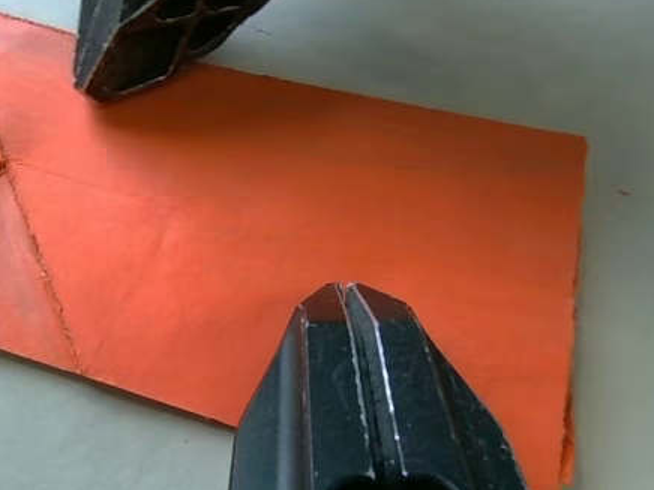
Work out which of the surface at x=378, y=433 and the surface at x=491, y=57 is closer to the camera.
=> The surface at x=378, y=433.
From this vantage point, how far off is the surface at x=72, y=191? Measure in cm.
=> Approximately 11.1 centimetres.
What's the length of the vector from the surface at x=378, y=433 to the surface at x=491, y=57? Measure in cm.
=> Approximately 10.3 centimetres.
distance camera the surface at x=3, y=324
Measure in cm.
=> Approximately 9.5 centimetres.
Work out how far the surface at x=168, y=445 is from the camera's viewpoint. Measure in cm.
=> Approximately 9.0 centimetres.
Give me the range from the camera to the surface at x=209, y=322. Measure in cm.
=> Approximately 9.6 centimetres.
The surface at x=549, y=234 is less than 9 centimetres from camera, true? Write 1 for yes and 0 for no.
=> 0
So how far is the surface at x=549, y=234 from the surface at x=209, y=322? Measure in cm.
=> Approximately 6.4 centimetres.
